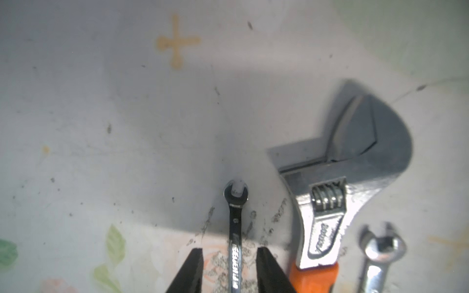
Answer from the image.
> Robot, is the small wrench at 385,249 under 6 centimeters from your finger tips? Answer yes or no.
No
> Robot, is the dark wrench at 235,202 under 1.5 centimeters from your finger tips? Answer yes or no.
No
